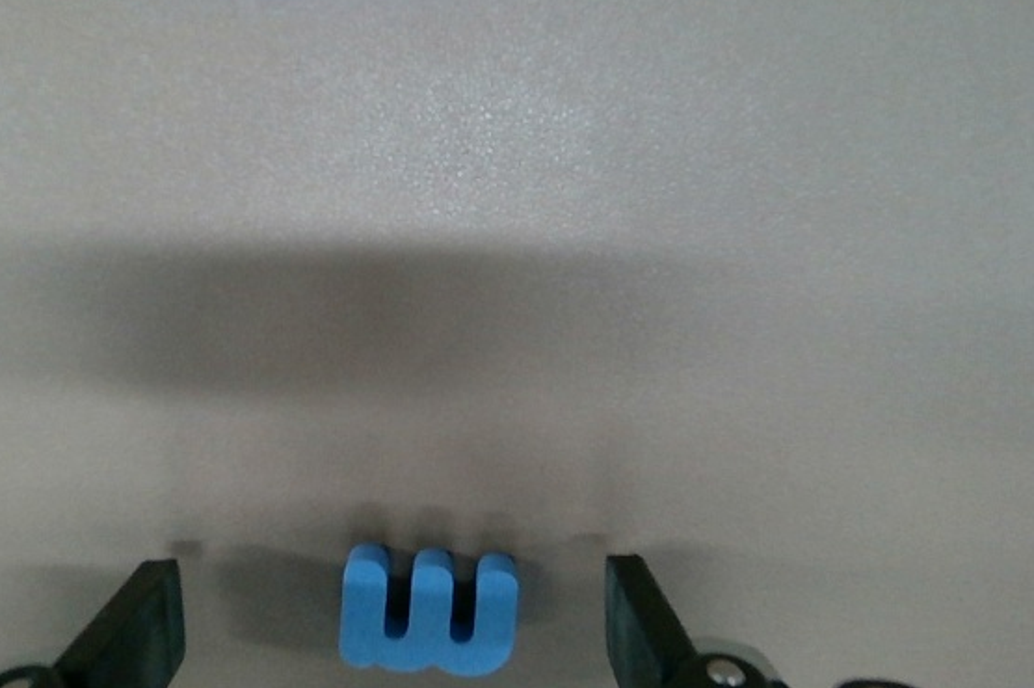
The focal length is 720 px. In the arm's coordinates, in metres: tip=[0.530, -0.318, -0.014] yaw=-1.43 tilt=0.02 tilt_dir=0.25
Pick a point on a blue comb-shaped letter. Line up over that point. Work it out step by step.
Blue comb-shaped letter: at (469, 651)
Where the gripper would land: (395, 567)
Offset right in the picture ≈ 0.017 m
Offset up in the picture ≈ -0.010 m
Picture right, in the arm's axes = (cos(yaw), sin(yaw)) = (cos(-1.43), sin(-1.43)) = (0.140, -0.990)
Picture up, in the arm's axes = (-sin(yaw), cos(yaw)) = (0.990, 0.140)
Move = offset right * picture right + offset up * picture up = 0.017 * (0.140, -0.990) + (-0.010) * (0.990, 0.140) = (-0.008, -0.018) m
Goal = tip + move = (0.530, -0.318) + (-0.008, -0.018) = (0.522, -0.336) m
Length of the move = sqrt((-0.008)^2 + (-0.018)^2) = 0.01970 m
Lined up already (within 0.02 m)? 0.01970 < 0.02, so yes
